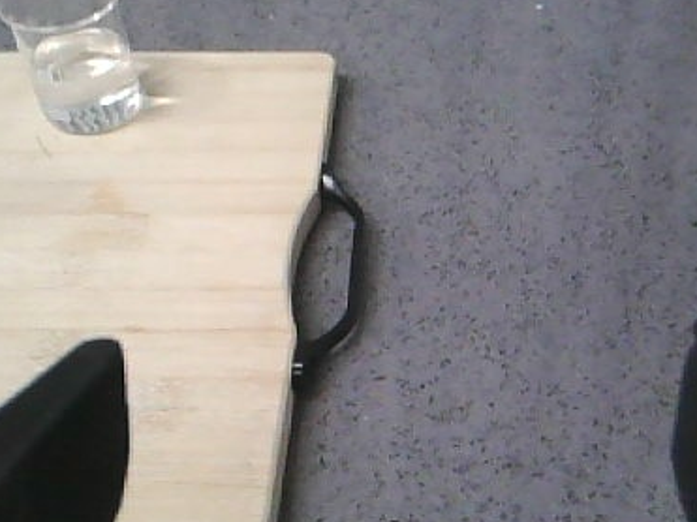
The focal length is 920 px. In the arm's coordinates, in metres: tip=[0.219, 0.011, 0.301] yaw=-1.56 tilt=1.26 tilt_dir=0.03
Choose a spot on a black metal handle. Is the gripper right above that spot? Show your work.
Black metal handle: at (310, 352)
Going straight down, the gripper lands: below the picture
Error right in the picture ≈ -0.046 m
Error up in the picture ≈ 0.144 m
Picture right, in the arm's axes = (cos(yaw), sin(yaw)) = (cos(-1.56), sin(-1.56)) = (0.011, -1.000)
Picture up, in the arm's axes = (-sin(yaw), cos(yaw)) = (1.000, 0.011)
Move = error right × picture right + error up × picture up = -0.046 × (0.011, -1.000) + 0.144 × (1.000, 0.011) = (0.143, 0.048) m
New position = tip + move = (0.219, 0.011) + (0.143, 0.048) = (0.362, 0.059) m
Distance to move = √(0.143² + 0.048²) = 0.151 m
Lined up (within 0.02 m)? 0.151 ≥ 0.02, so no
